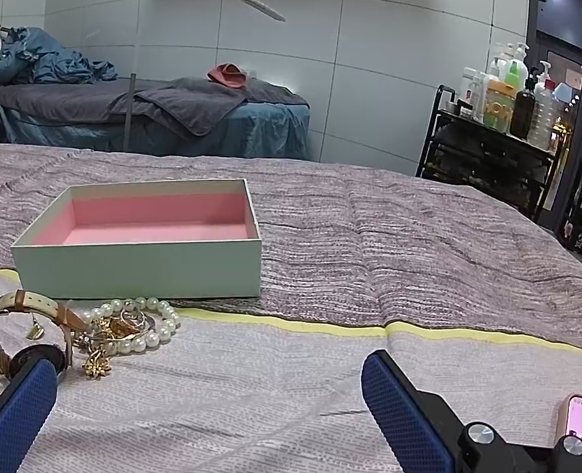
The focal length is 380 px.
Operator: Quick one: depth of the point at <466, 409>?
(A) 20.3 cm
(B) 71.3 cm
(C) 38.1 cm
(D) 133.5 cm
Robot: A
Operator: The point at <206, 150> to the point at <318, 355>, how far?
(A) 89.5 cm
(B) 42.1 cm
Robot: A
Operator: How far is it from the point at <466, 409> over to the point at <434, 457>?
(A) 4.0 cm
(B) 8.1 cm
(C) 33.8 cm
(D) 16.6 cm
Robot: D
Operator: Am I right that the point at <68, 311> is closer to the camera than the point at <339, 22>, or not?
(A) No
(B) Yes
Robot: B
